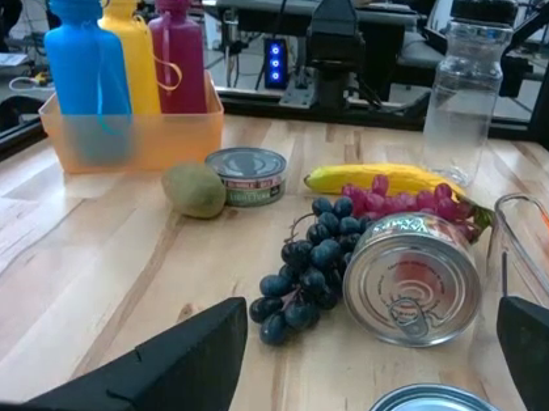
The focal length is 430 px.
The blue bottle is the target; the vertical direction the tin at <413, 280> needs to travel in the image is up.
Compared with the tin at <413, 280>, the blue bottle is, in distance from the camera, farther.
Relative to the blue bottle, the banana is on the right in the image.
